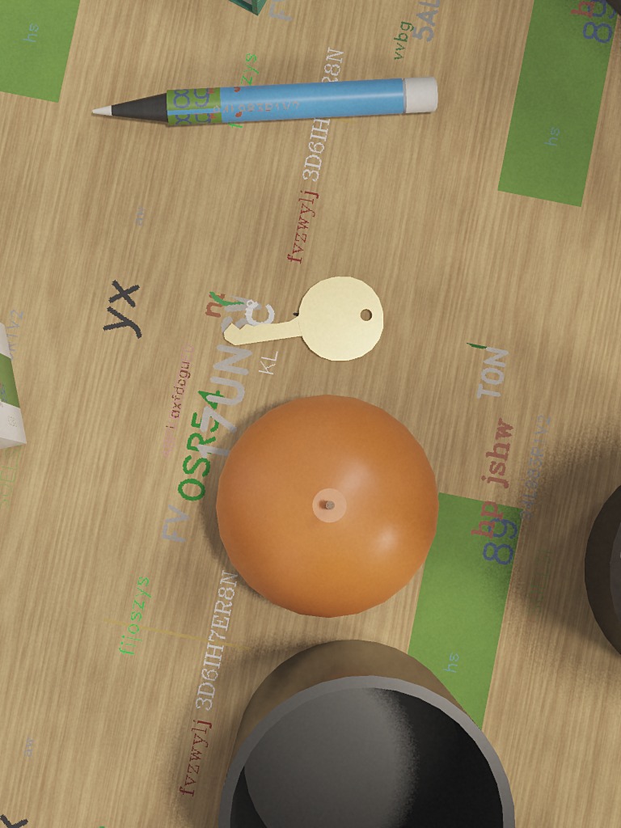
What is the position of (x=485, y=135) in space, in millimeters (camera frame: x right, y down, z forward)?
(58, -92, 493)

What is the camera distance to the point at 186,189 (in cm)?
49.1

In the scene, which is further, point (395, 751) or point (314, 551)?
point (395, 751)

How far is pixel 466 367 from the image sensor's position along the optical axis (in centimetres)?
48.9

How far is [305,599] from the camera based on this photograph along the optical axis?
1.424 feet

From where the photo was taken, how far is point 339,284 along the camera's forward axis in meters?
0.486

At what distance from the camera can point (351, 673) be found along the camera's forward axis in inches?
15.15

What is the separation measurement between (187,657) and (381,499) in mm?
99

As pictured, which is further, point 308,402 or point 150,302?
point 150,302

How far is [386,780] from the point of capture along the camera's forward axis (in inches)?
18.74

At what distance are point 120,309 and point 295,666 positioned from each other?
0.132m

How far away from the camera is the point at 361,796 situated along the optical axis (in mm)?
476

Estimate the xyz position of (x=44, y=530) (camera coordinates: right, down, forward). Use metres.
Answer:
(-0.087, 0.038, 0.484)

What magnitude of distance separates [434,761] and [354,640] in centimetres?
4.6

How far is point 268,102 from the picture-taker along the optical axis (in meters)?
0.482

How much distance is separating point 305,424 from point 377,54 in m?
0.139
